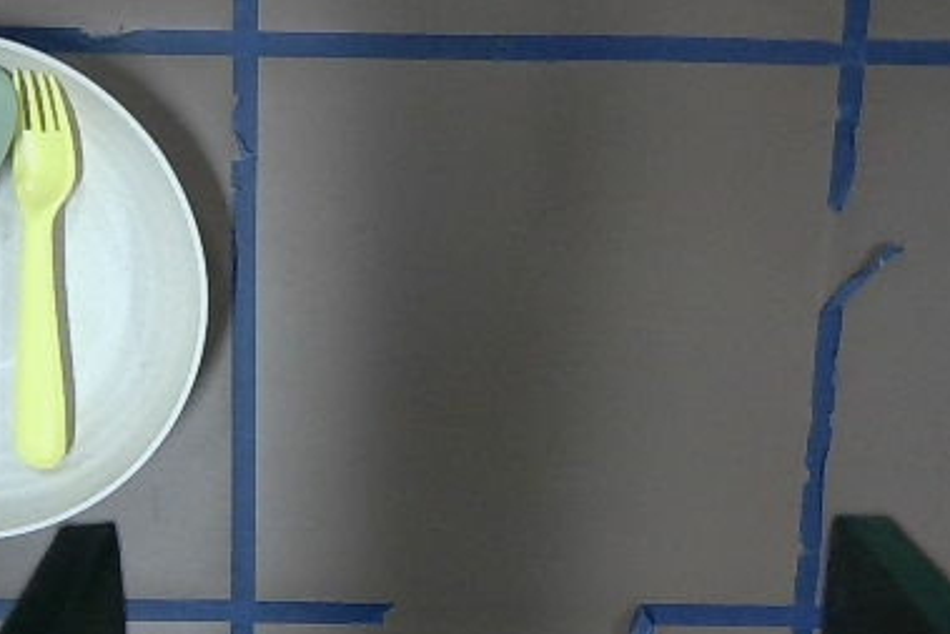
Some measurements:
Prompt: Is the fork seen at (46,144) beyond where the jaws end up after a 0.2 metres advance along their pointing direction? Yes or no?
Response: yes

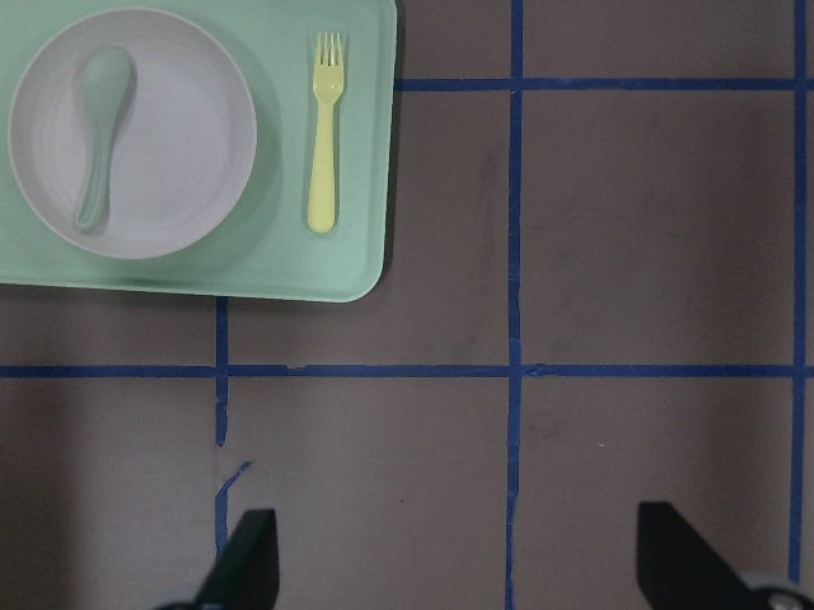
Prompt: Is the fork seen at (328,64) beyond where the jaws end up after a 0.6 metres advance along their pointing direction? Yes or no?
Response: no

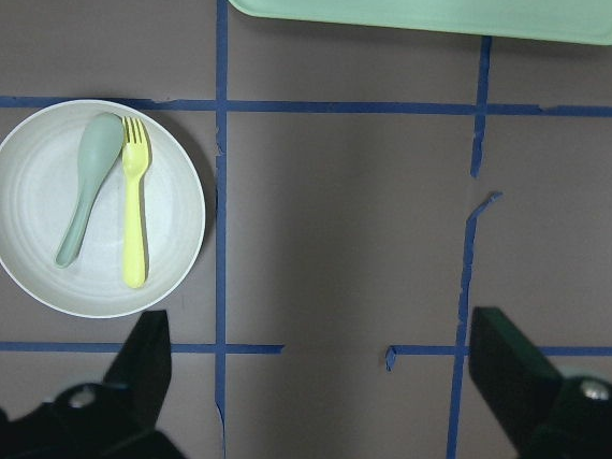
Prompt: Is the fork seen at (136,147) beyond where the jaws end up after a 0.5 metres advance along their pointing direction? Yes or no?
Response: no

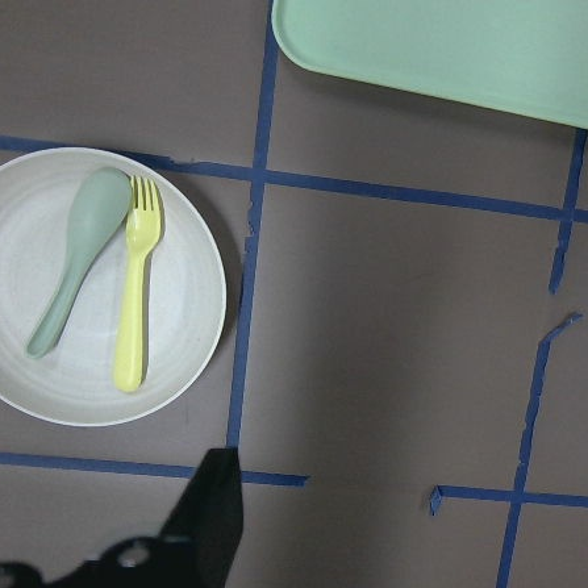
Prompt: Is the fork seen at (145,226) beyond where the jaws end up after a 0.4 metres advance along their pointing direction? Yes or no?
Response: no

